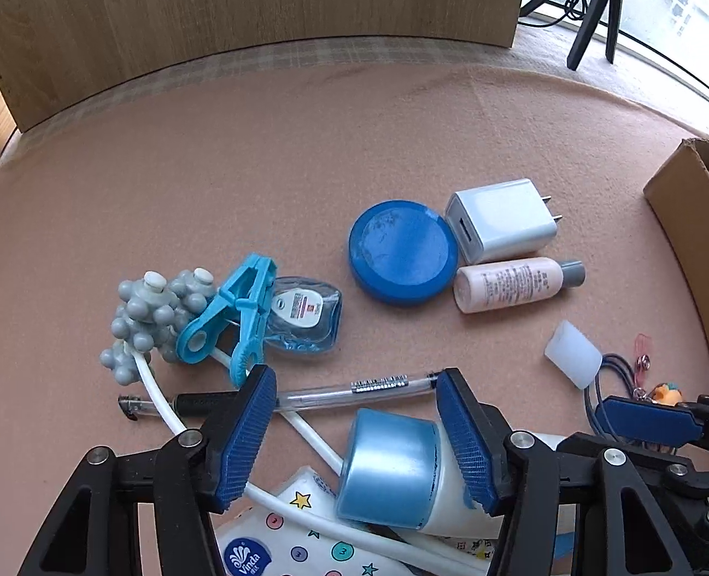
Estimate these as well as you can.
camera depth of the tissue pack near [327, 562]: 9.1 cm
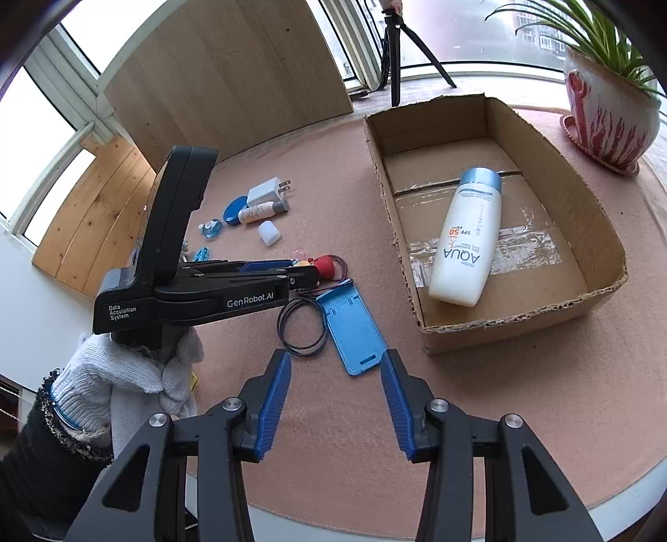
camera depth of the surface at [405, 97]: 36.6 cm
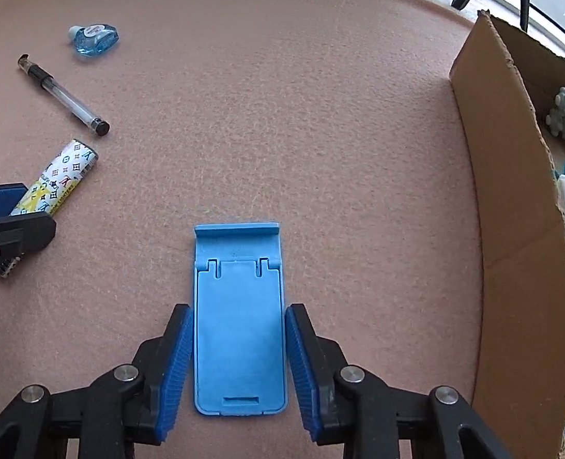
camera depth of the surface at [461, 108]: 17.7 cm
